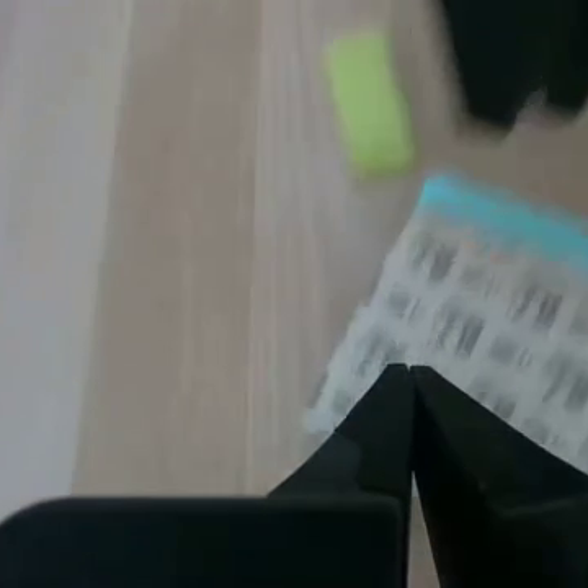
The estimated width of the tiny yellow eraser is 23 millimeters.
